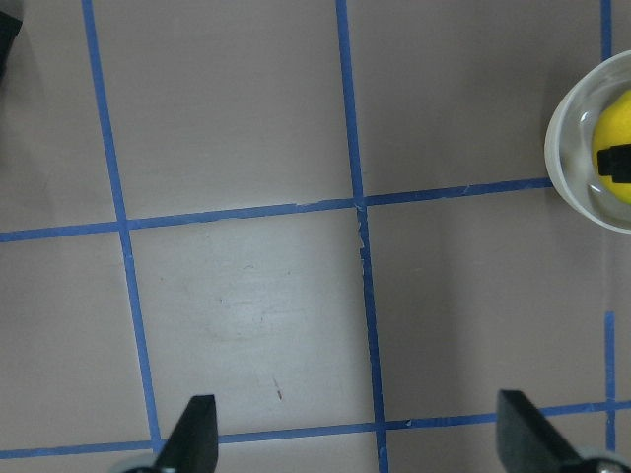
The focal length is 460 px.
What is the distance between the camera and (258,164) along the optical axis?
45.1cm

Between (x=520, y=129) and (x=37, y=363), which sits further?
(x=37, y=363)

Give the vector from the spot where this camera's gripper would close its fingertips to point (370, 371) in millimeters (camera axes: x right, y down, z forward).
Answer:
(42, 81, 317)

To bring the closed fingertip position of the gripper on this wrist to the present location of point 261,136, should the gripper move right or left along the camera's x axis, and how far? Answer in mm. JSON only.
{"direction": "left", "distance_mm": 68}

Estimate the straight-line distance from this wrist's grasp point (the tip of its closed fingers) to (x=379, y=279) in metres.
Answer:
0.308

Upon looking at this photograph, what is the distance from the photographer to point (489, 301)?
46.4cm

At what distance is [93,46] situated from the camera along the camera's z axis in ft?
1.442

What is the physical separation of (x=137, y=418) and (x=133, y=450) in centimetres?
3.9

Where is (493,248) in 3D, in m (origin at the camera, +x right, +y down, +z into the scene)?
(0.175, 0.010, 0.456)

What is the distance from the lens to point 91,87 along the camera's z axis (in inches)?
17.50

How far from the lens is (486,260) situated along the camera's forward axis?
18.03 inches

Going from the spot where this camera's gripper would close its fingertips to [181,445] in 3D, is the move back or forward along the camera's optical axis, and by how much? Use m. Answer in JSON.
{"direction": "back", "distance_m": 0.045}

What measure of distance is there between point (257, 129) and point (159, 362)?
0.263 metres

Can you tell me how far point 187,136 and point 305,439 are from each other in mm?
337

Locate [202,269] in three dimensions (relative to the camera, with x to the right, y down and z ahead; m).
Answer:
(-0.118, 0.032, 0.467)

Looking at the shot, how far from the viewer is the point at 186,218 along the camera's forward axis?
1.509 feet

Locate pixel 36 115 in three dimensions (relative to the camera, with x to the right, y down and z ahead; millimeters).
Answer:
(-277, -121, 450)

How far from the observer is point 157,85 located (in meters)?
0.443

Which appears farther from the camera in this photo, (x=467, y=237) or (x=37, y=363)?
(x=37, y=363)

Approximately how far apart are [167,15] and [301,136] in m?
0.170

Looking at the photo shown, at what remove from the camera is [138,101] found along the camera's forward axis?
1.462 feet

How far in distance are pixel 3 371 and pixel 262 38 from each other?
0.441 meters

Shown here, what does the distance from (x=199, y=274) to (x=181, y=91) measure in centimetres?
18.2

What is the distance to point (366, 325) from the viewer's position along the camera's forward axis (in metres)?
0.471
